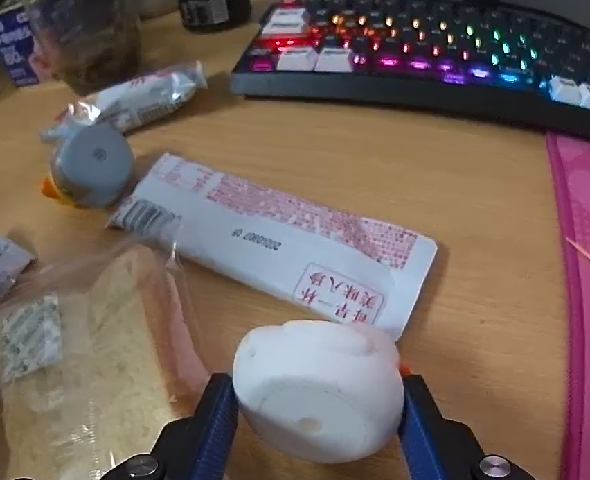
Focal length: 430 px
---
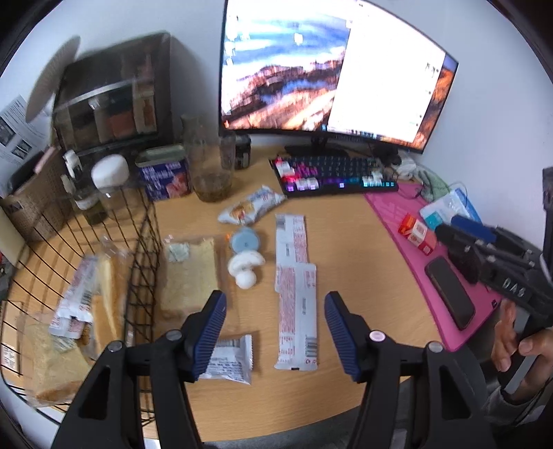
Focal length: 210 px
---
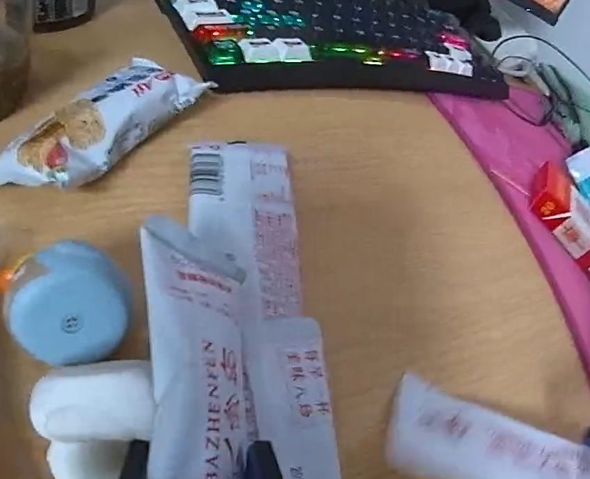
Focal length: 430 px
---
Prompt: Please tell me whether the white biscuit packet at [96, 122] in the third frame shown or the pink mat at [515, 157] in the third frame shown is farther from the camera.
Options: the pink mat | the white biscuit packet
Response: the pink mat

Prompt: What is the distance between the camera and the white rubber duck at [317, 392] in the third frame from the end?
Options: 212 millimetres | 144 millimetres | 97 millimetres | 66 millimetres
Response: 97 millimetres

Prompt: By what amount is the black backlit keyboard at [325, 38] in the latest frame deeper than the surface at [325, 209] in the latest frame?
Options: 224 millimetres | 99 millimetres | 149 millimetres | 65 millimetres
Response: 65 millimetres

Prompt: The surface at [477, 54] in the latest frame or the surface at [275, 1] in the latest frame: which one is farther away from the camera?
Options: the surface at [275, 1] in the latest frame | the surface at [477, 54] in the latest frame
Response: the surface at [477, 54] in the latest frame

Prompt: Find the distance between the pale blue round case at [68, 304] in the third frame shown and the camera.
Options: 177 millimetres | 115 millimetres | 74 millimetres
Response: 115 millimetres

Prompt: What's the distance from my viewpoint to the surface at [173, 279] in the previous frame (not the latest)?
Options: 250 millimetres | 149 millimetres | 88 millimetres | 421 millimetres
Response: 250 millimetres

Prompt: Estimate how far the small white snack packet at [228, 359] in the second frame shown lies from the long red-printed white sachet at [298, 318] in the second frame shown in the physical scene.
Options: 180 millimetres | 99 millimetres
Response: 99 millimetres

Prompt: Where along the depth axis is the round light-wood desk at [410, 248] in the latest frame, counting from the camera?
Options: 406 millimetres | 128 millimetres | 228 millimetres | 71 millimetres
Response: 228 millimetres

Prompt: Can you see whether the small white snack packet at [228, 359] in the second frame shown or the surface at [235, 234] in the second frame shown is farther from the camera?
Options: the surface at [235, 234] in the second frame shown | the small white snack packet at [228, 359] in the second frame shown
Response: the surface at [235, 234] in the second frame shown

